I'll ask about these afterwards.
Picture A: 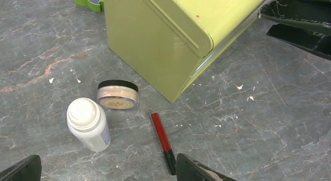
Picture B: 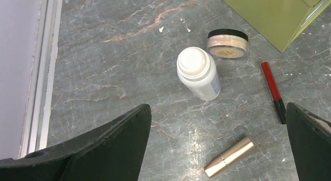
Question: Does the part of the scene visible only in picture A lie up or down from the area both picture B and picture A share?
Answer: Up.

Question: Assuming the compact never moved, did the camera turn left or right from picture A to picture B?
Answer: Left.

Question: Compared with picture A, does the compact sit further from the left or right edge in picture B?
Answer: Left.

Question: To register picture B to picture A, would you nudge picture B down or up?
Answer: Down.

